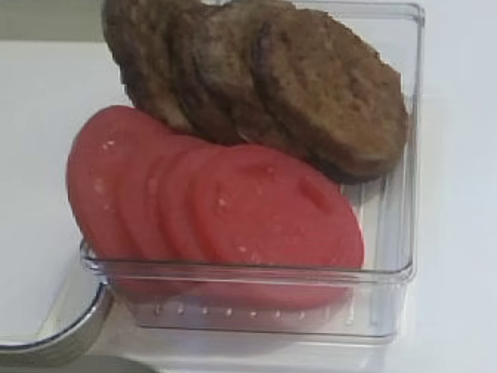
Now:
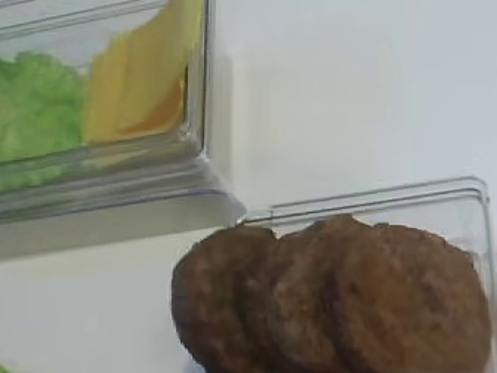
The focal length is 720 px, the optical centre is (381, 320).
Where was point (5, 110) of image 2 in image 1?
out of view
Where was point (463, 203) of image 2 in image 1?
[402, 23]
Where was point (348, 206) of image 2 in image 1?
hidden
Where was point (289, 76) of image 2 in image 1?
out of view
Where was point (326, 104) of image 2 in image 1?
out of view
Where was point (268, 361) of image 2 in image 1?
[186, 88]
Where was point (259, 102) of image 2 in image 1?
out of view
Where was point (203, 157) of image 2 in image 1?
out of view
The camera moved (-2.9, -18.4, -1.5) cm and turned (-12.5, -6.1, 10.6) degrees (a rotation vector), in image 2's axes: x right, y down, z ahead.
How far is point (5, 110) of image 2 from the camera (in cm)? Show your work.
In image 1: out of view, so can't triangulate
Depth ≈ 44.2 cm
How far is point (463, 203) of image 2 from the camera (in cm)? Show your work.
In image 1: (402, 23)
Lens distortion: small
Corrected for the turn = (402, 23) rotated by (12.5, 6.1, -10.6) degrees = (408, -190)
Disparity in y = -190 - 203 = -393 px
Pixels from centre = -190 - 320 = -510 px
Depth = (focal length × move down - pixels from centre × move ahead) / disparity = (720 × (-18.4) - (-510) × (-1.5)) / (-393) = (-13248 - 765) / (-393) = -14013 / (-393) = 35.7 cm
